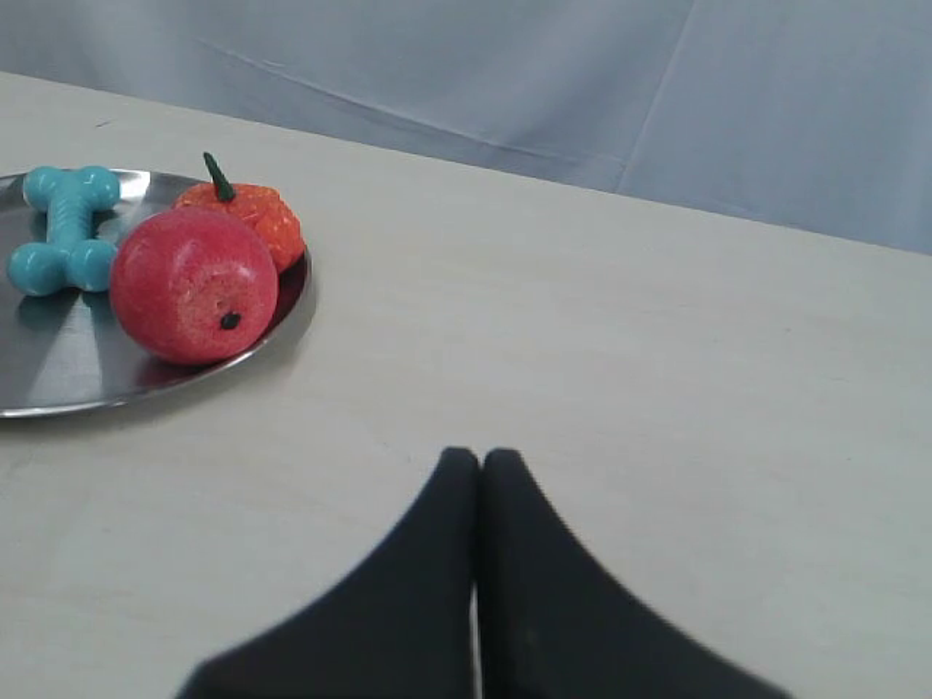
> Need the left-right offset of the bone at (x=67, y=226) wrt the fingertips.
0.240 meters to the left.
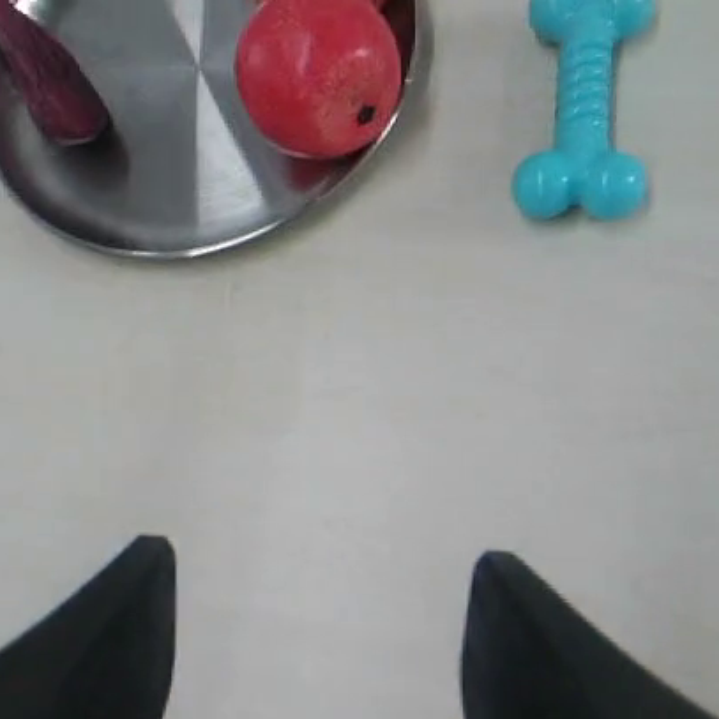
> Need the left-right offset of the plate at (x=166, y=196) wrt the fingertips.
0.073 meters to the left.
